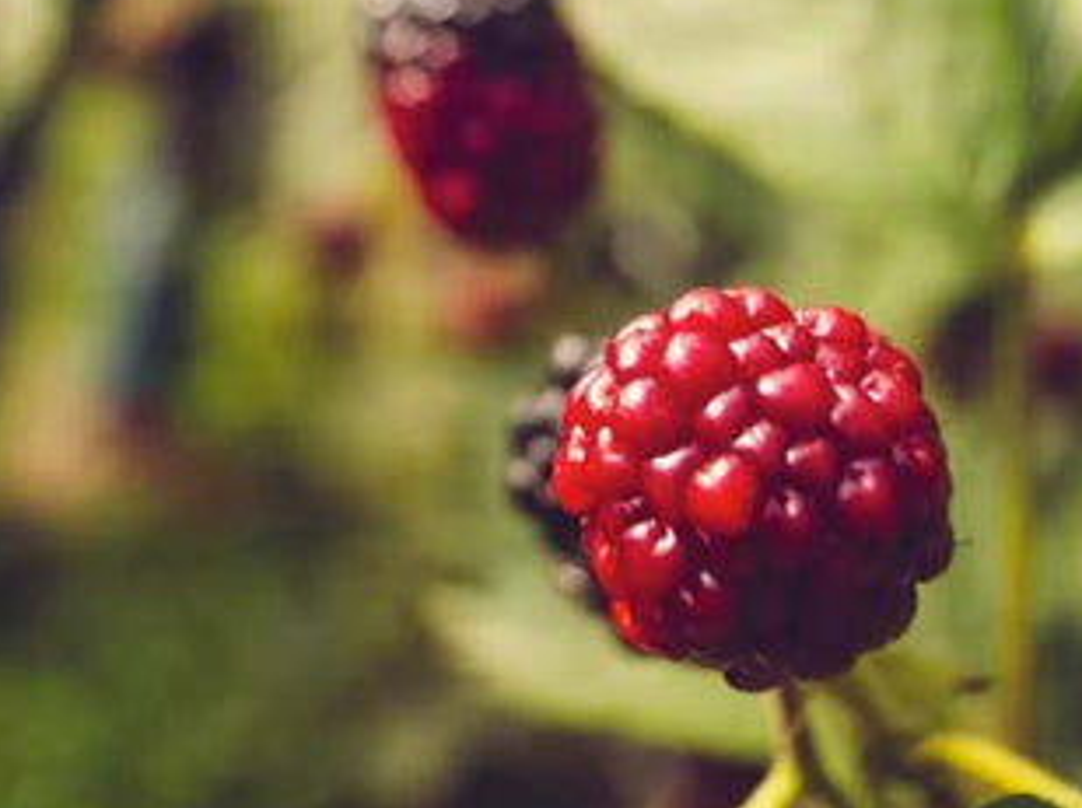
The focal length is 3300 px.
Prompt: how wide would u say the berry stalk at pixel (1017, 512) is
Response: 0.002 m

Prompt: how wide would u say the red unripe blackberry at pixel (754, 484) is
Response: 0.021 m

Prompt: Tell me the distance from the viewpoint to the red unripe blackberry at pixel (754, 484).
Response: 0.173 m

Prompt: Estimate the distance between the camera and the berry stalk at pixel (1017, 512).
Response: 0.215 m

